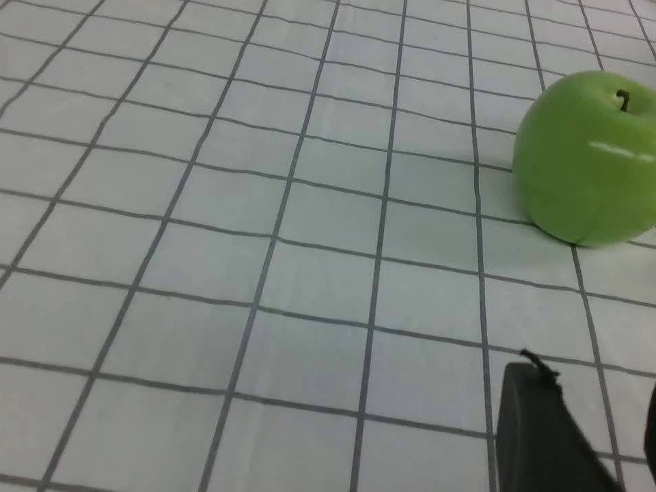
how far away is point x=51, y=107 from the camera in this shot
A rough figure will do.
The camera is separated from point x=51, y=107 by 31 cm.

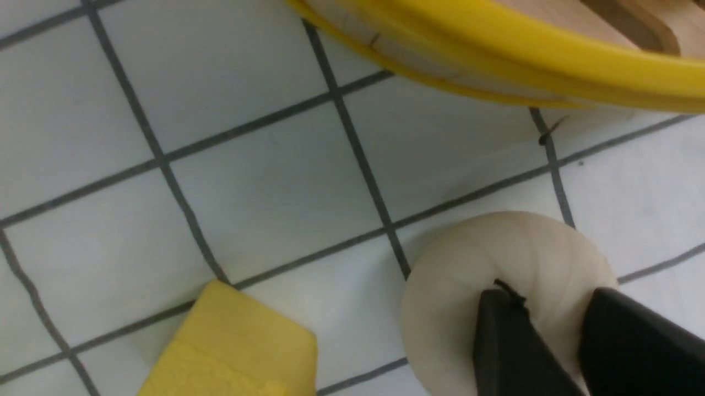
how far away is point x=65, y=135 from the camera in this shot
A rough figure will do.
The camera is separated from point x=65, y=135 by 13 cm.

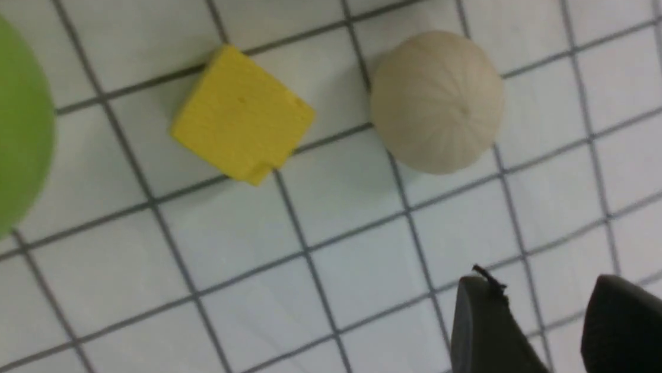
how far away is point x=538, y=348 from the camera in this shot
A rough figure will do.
The camera is separated from point x=538, y=348 by 26 cm.

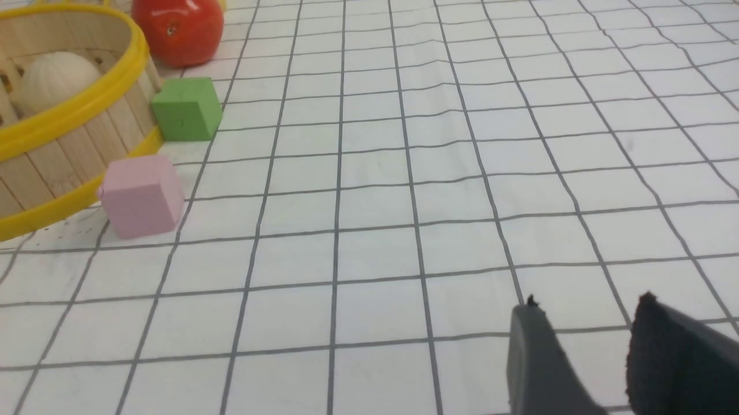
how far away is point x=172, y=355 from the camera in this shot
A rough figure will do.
The camera is separated from point x=172, y=355 by 26 cm.

